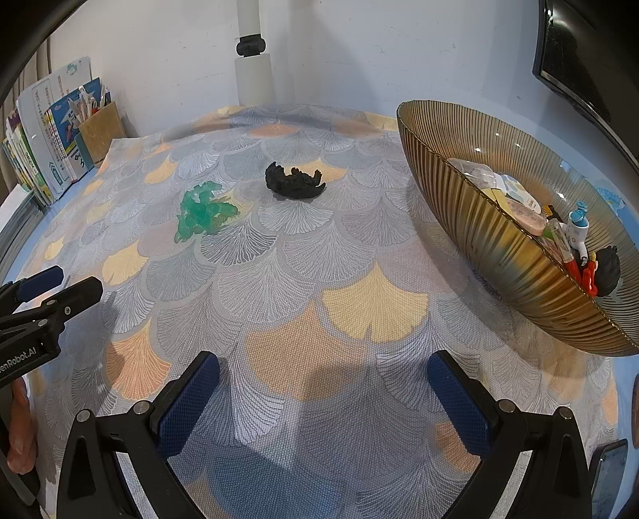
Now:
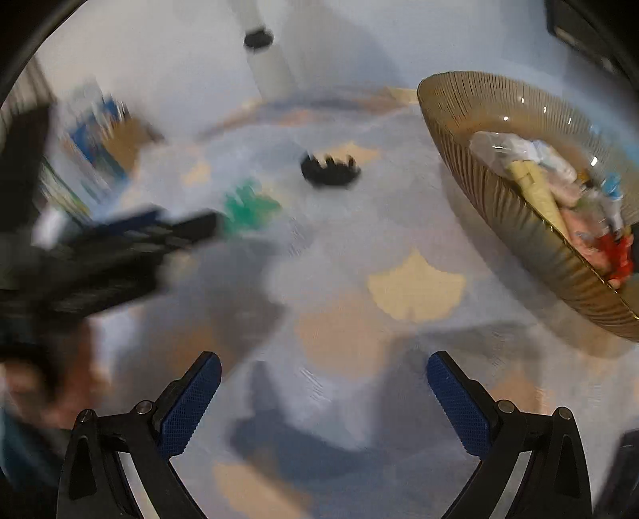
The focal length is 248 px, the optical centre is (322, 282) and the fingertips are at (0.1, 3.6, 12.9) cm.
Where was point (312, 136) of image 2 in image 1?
[281, 147]
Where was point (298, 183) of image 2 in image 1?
[260, 192]
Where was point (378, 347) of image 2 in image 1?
[332, 365]
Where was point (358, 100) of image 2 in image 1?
[332, 120]
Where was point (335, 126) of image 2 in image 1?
[306, 141]
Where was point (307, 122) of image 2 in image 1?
[278, 134]
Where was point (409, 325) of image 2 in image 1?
[366, 343]
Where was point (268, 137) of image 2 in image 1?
[238, 143]
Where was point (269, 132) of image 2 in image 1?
[239, 139]
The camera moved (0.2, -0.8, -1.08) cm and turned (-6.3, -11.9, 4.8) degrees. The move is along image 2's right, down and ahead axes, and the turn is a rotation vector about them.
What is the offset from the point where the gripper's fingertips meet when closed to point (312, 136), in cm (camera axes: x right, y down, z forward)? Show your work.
Match in image 1: (281, 147)
Lens distortion: too large to triangulate
Depth: about 21.9 cm
Right of the camera: about -1.0 cm
Down from the camera: about -14.8 cm
From the fingertips = (right, down, depth) - fingertips = (-1.0, -14.8, 21.9) - (0.1, 3.6, 12.9) = (-1.1, -18.4, 9.0) cm
Between the fingers? no
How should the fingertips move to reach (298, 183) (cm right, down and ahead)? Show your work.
Match in image 1: (260, 192)
Lens distortion: small
Without the rotation = (260, 192) rotated by (6.3, 11.9, -4.8) degrees = (303, 167)
Disparity in y = 167 - 183 = -16 px
Pixels from centre = 167 - 282 = -115 px
Depth = (focal length * move down - pixels from centre * move ahead) / disparity = (248 * (-0.8) - (-115) * (-1.08)) / (-16) = (-198.4 - 124.2) / (-16) = -322.6 / (-16) = 20.2 cm
Right of the camera: about -2.0 cm
Down from the camera: about -8.5 cm
From the fingertips = (right, down, depth) - fingertips = (-2.0, -8.5, 20.2) - (0.1, 3.6, 12.9) = (-2.1, -12.1, 7.3) cm
Between the fingers? no
